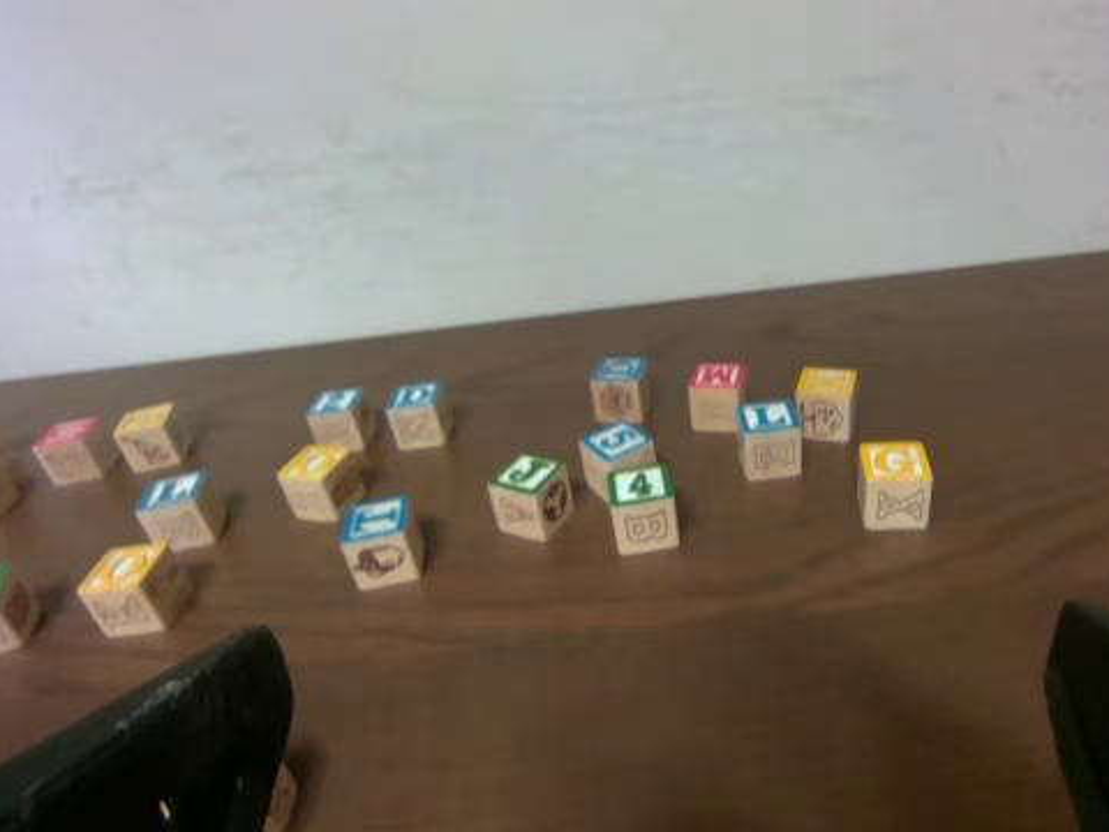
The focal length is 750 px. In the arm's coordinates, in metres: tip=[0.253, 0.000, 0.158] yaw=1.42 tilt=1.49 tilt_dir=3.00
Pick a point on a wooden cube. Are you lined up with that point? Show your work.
Wooden cube: at (532, 484)
Where the gripper would land if it went straight down: below the image
Error right in the image ≈ -0.075 m
Error up in the image ≈ 0.240 m
Image right, in the arm's axes = (cos(yaw), sin(yaw)) = (cos(1.42), sin(1.42)) = (0.150, 0.989)
Image up, in the arm's axes = (-sin(yaw), cos(yaw)) = (-0.989, 0.150)
Move = error right × image right + error up × image up = -0.075 × (0.150, 0.989) + 0.240 × (-0.989, 0.150) = (-0.249, -0.038) m
New position = tip + move = (0.253, 0.000) + (-0.249, -0.038) = (0.004, -0.038) m
Length of the move = √((-0.249)² + (-0.038)²) = 0.252 m
Lined up (within 0.02 m)? 0.252 ≥ 0.02, so no
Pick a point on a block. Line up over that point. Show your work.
Block: at (897, 477)
Where the gripper would land if it went straight down: below the image
Error right in the image ≈ 0.097 m
Error up in the image ≈ 0.221 m
Image right, in the arm's axes = (cos(yaw), sin(yaw)) = (cos(1.42), sin(1.42)) = (0.150, 0.989)
Image up, in the arm's axes = (-sin(yaw), cos(yaw)) = (-0.989, 0.150)
Move = error right × image right + error up × image up = 0.097 × (0.150, 0.989) + 0.221 × (-0.989, 0.150) = (-0.204, 0.129) m
New position = tip + move = (0.253, 0.000) + (-0.204, 0.129) = (0.049, 0.129) m
Length of the move = √((-0.204)² + 0.129²) = 0.241 m
Lined up already (within 0.02 m)? 0.241 ≥ 0.02, so no
